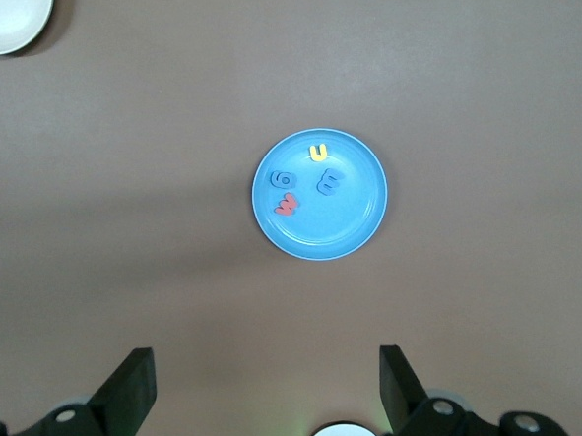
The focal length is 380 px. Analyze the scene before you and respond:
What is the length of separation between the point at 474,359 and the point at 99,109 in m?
0.720

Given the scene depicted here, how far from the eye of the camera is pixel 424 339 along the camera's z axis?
2.090 ft

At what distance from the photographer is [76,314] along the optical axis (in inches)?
25.04

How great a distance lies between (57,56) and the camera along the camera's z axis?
21.09 inches

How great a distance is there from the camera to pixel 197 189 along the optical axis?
0.580 m

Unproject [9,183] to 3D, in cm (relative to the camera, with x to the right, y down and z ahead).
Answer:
(-43.2, -5.3, 58.2)

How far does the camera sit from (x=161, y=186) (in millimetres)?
580

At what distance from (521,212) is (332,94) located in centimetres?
34.2

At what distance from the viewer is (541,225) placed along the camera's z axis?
585 millimetres

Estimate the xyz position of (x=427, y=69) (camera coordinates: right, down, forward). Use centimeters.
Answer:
(19.4, -21.0, 53.2)

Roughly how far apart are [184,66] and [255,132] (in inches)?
5.31

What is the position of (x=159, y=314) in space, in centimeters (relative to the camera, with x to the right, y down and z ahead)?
(-21.8, 16.0, 63.3)

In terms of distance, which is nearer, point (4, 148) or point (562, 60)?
point (562, 60)

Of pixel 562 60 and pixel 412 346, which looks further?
pixel 412 346

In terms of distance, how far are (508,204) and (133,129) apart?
0.576m

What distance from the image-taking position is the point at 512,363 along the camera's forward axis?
64.6 cm

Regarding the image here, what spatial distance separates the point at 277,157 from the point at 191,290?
0.258m

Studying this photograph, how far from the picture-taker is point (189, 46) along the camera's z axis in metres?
0.530

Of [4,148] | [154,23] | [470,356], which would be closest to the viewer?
[154,23]

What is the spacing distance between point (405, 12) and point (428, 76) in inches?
3.63

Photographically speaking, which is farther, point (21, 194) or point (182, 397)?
point (182, 397)

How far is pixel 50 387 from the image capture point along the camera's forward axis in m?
0.672

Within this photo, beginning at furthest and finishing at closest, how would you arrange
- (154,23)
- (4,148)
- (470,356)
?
1. (470,356)
2. (4,148)
3. (154,23)
